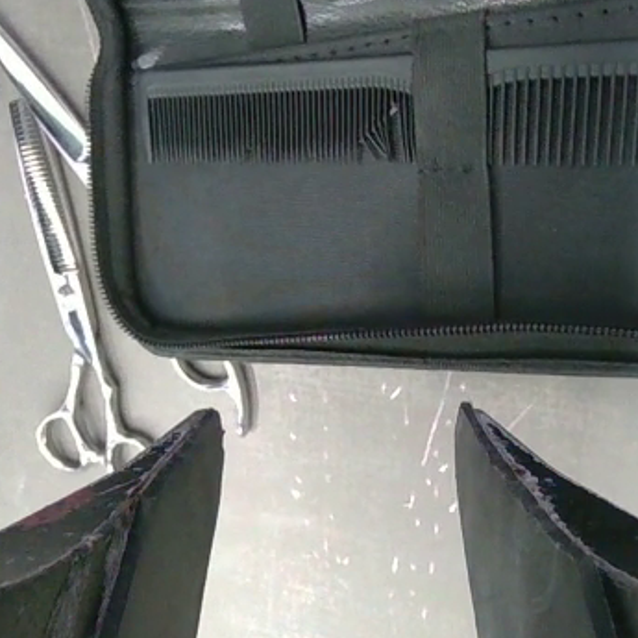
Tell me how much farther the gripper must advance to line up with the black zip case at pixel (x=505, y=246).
approx. 0.06 m
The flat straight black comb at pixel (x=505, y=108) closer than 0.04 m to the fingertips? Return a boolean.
false
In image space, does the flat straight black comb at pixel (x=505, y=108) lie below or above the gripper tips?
above
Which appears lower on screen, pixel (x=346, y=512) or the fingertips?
pixel (x=346, y=512)
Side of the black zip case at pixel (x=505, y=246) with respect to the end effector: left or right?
right
